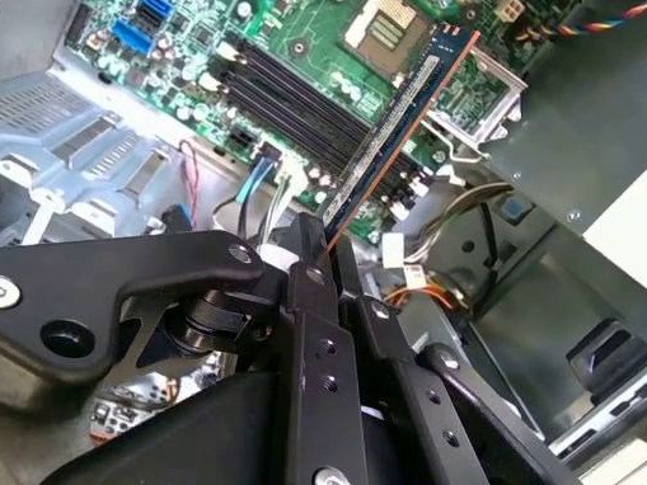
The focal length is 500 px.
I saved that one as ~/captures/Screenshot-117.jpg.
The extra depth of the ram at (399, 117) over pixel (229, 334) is 3.5 centimetres.
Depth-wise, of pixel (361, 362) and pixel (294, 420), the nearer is pixel (294, 420).
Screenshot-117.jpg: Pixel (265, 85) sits 31.8 centimetres from the camera.
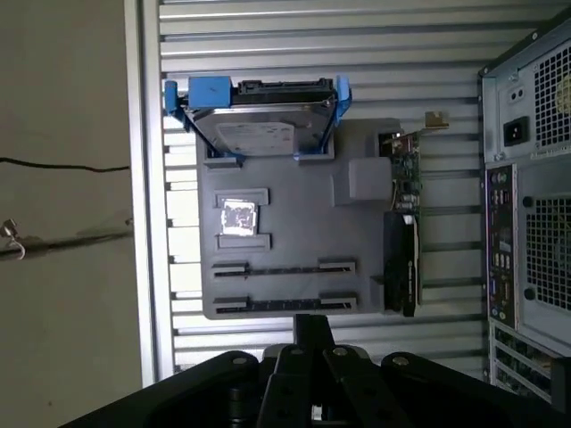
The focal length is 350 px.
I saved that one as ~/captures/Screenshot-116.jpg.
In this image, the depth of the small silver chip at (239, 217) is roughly 35.9 centimetres.
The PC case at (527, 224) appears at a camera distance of 30.7 centimetres.
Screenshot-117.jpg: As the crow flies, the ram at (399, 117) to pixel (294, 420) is 9.6 centimetres.
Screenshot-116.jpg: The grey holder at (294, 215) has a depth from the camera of 36.9 centimetres.
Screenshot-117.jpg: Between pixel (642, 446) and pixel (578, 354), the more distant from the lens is pixel (642, 446).
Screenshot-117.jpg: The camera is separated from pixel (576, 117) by 27.6 centimetres.
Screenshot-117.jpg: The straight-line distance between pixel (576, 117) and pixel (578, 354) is 12.5 centimetres.
